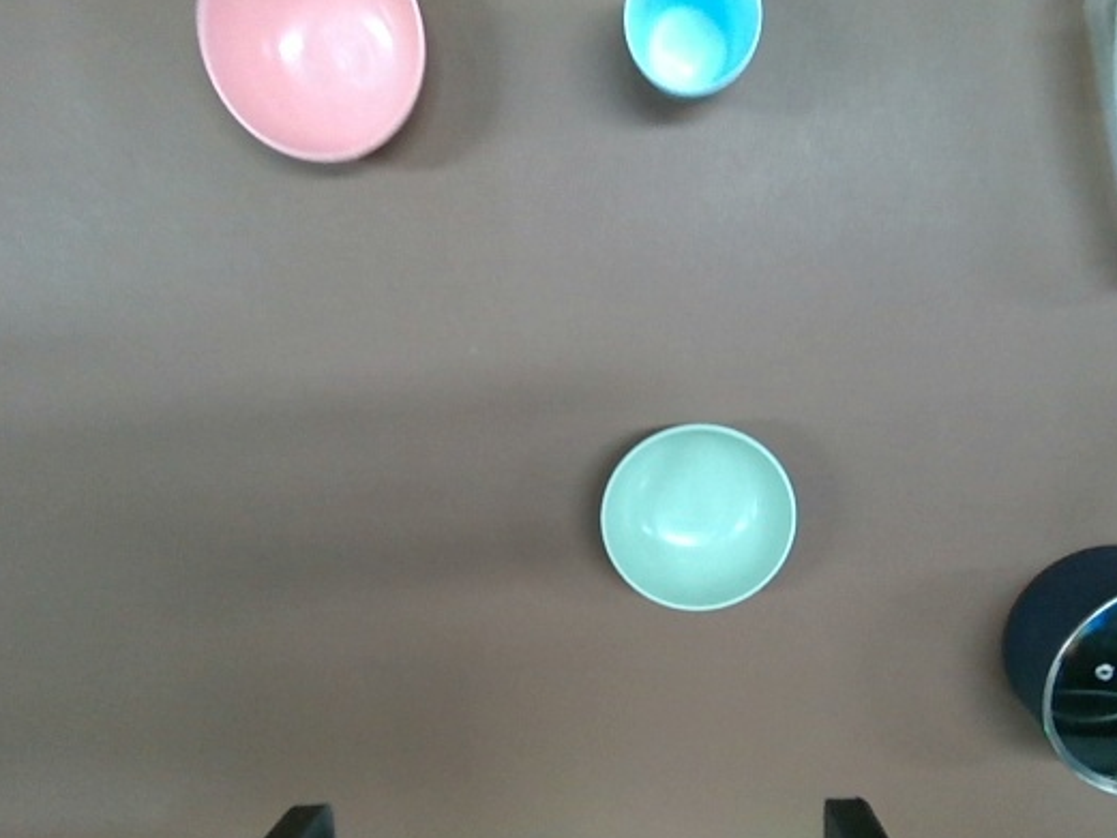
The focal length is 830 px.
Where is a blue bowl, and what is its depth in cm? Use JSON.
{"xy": [691, 39], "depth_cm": 52.2}
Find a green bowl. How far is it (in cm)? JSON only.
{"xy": [697, 517], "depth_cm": 62.4}
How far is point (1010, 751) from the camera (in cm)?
67.6
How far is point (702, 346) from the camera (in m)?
0.59
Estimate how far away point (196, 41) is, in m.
0.54
